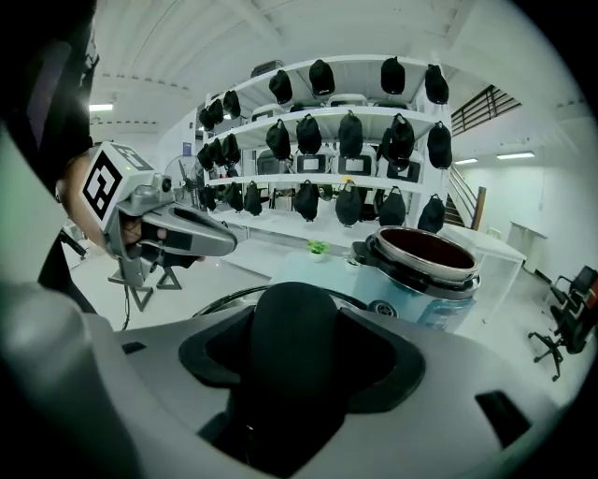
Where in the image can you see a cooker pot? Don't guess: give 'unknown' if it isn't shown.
[426, 268]
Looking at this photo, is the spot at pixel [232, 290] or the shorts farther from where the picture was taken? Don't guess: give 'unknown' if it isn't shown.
unknown
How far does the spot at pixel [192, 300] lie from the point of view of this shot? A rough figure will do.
It's roughly 110 centimeters from the lens.
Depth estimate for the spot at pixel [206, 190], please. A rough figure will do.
Maybe 123 centimeters.
